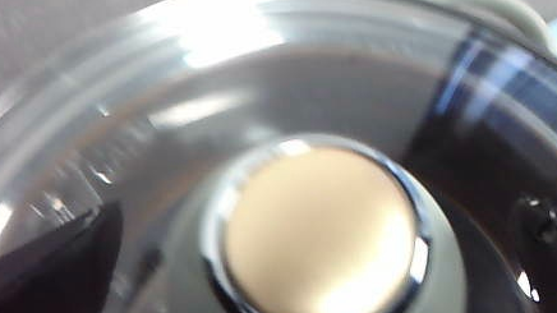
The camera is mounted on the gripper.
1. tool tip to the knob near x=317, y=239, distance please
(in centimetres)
approximately 1.4 centimetres
